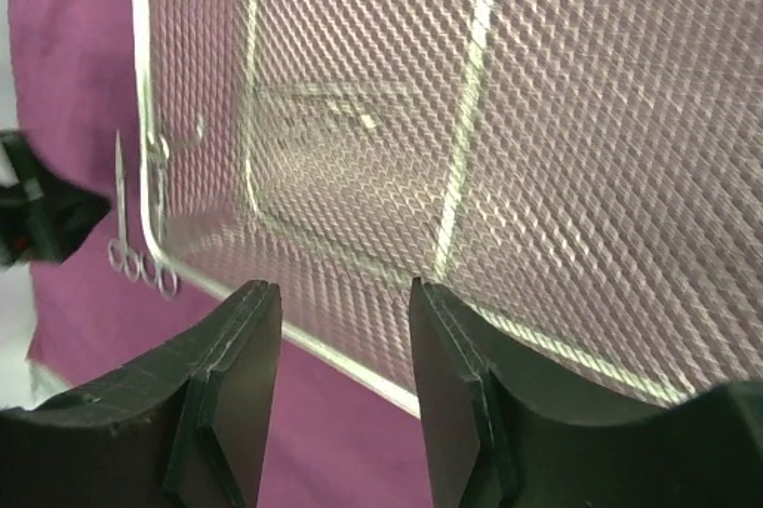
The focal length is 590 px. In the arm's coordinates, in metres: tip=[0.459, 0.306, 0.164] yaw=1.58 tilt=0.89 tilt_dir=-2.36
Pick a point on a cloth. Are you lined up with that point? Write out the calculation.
Cloth: at (345, 488)
Where the gripper would land if it went straight down: (559, 186)
Offset right in the image ≈ -0.124 m
Offset up in the image ≈ -0.233 m
Image right, in the arm's axes = (cos(yaw), sin(yaw)) = (cos(1.58), sin(1.58)) = (-0.009, 1.000)
Image up, in the arm's axes = (-sin(yaw), cos(yaw)) = (-1.000, -0.009)
Move = offset right × image right + offset up × image up = -0.124 × (-0.009, 1.000) + (-0.233) × (-1.000, -0.009) = (0.234, -0.122) m
New position = tip + move = (0.459, 0.306) + (0.234, -0.122) = (0.693, 0.184) m
Length of the move = √(0.234² + (-0.122)²) = 0.264 m
Lined up (within 0.02 m)? 0.264 ≥ 0.02, so no
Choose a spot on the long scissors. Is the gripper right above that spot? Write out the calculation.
Long scissors: at (126, 259)
Where the gripper would land if it went straight down: (559, 186)
Offset right in the image ≈ -0.389 m
Offset up in the image ≈ -0.129 m
Image right, in the arm's axes = (cos(yaw), sin(yaw)) = (cos(1.58), sin(1.58)) = (-0.009, 1.000)
Image up, in the arm's axes = (-sin(yaw), cos(yaw)) = (-1.000, -0.009)
Move = offset right × image right + offset up × image up = -0.389 × (-0.009, 1.000) + (-0.129) × (-1.000, -0.009) = (0.133, -0.388) m
New position = tip + move = (0.459, 0.306) + (0.133, -0.388) = (0.592, -0.082) m
Length of the move = √(0.133² + (-0.388)²) = 0.410 m
Lined up (within 0.02 m)? 0.410 ≥ 0.02, so no
